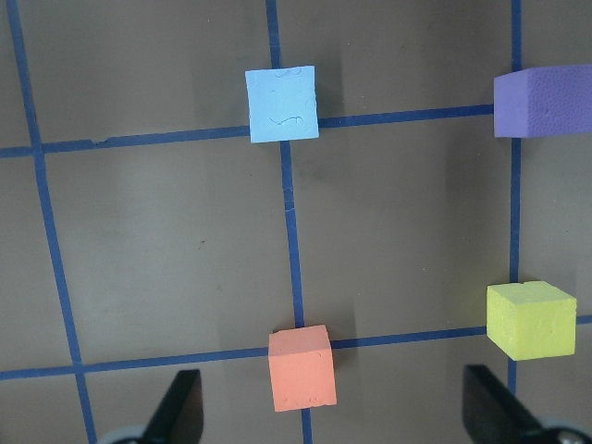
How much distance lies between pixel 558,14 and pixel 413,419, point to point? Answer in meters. Roughly 0.46 meters in a straight line.
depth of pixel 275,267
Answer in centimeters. Approximately 46 centimeters.
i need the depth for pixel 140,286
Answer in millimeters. Somewhere near 456 millimeters.
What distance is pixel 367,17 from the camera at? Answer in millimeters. I'd estimate 415 millimeters.
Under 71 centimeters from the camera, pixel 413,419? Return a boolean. True
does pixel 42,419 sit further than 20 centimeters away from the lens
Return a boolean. True
